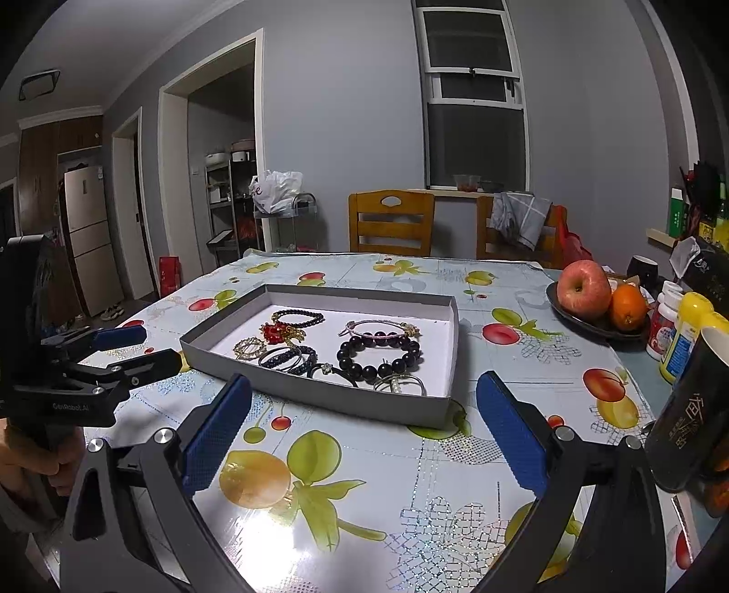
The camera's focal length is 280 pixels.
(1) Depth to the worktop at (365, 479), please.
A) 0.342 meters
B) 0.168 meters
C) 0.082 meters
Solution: B
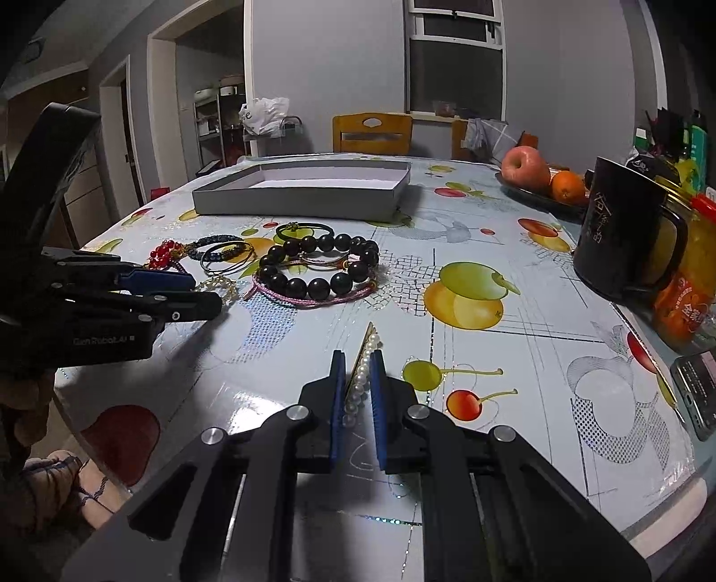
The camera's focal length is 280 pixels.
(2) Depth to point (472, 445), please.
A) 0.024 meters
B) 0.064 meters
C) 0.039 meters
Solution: B
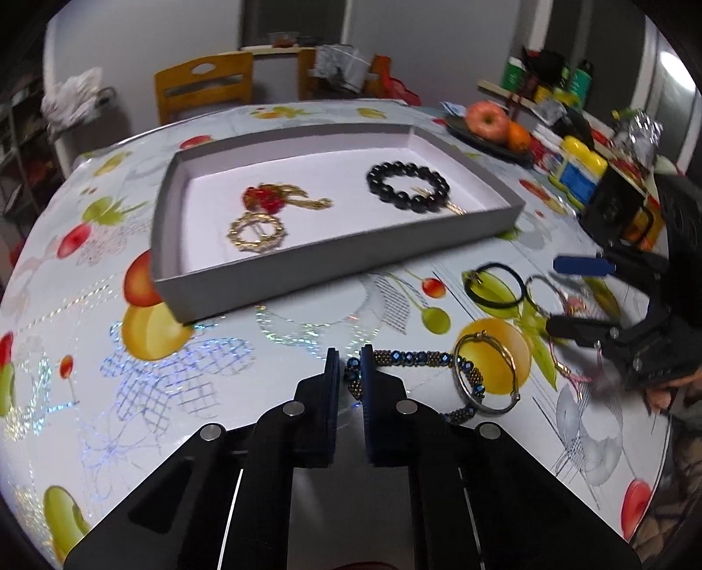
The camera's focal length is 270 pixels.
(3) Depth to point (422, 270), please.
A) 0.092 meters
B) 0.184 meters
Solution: B
